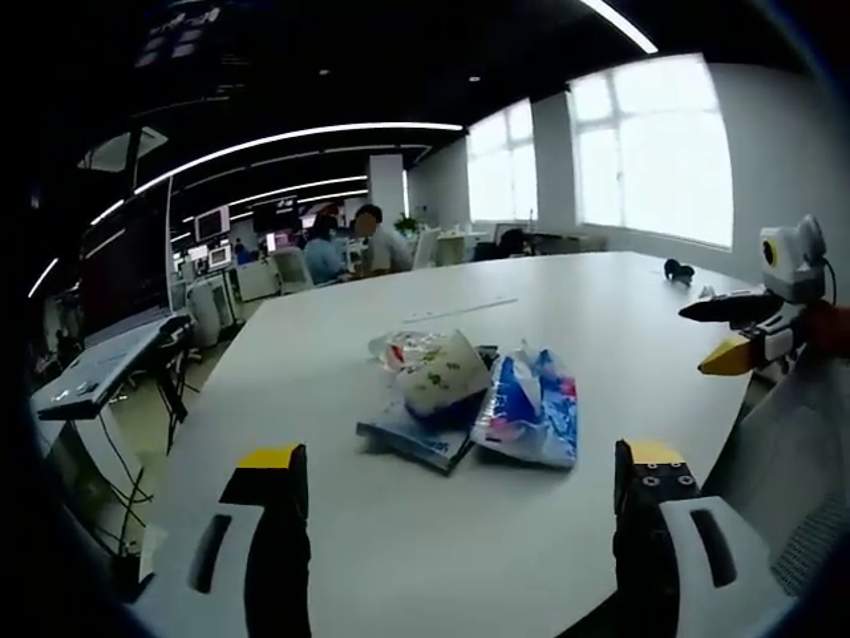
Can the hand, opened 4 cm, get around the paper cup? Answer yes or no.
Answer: No.
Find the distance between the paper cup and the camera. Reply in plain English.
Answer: Approximately 26.1 cm.
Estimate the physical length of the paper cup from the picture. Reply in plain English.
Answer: 8.3 cm.
